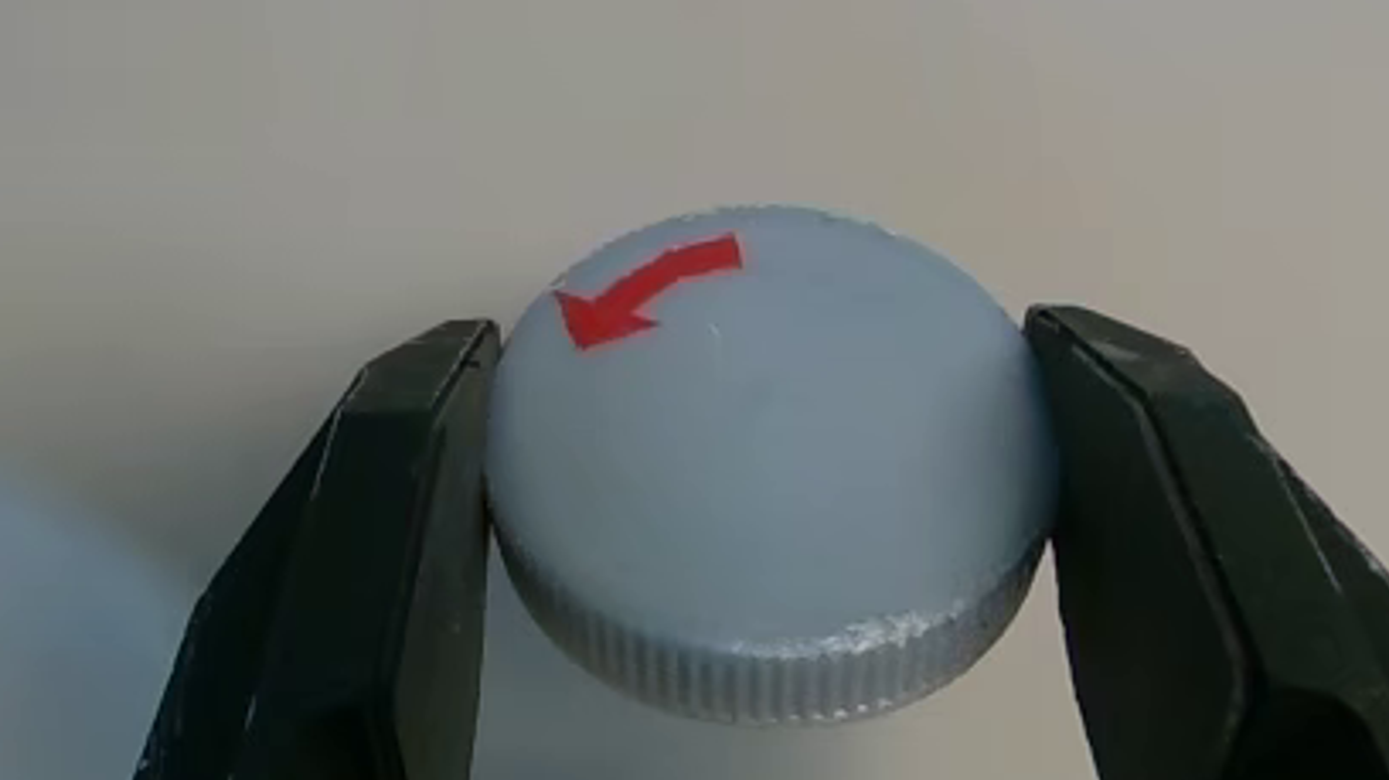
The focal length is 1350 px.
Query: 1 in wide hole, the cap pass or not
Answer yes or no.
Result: No
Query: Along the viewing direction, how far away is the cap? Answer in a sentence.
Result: Seen from the camera, the cap lies at a depth of 4.4 in.
